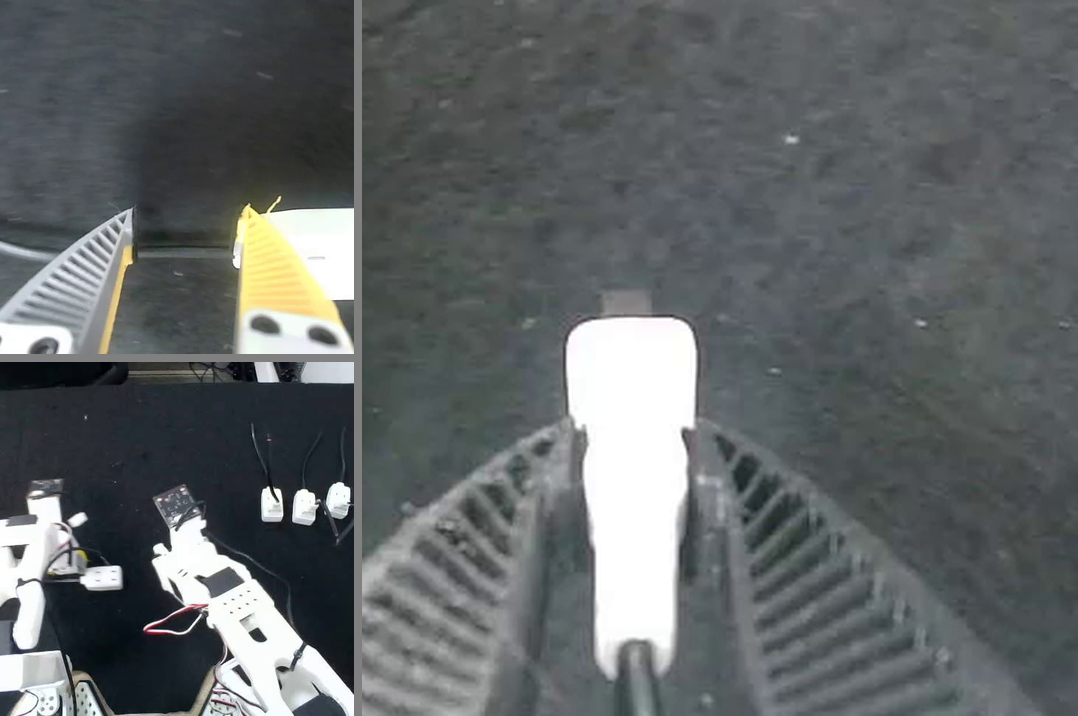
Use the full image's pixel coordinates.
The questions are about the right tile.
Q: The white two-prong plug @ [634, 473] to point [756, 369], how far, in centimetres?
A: about 5.5 centimetres
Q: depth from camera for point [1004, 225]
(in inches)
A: about 6.8 inches
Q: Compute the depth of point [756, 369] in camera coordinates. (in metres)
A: about 0.173 metres
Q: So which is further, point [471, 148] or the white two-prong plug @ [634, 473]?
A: point [471, 148]
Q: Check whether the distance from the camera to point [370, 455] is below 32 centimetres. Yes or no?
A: yes
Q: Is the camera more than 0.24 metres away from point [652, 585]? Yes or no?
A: no
